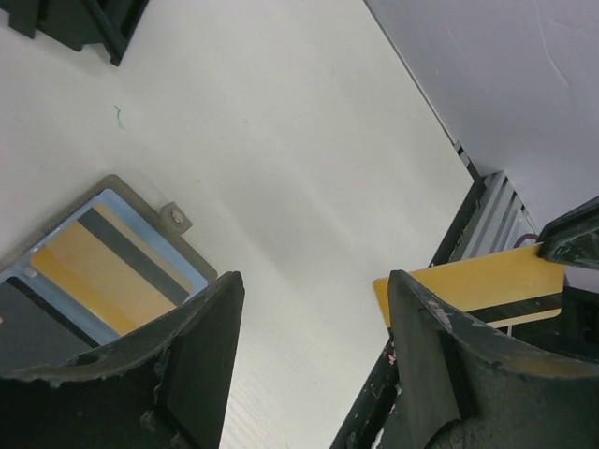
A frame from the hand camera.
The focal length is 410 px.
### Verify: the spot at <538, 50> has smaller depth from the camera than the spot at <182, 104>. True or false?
false

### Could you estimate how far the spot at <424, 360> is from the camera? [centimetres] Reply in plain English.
The depth is 9.3 cm.

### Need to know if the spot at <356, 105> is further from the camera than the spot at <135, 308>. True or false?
true

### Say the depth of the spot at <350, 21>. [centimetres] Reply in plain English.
Estimated at 48.9 cm.

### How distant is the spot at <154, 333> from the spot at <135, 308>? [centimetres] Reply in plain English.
~19.5 cm

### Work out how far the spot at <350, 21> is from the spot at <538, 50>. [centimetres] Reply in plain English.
They're about 25.0 cm apart.

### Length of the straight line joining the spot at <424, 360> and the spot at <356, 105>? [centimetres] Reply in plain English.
My estimate is 40.4 cm.

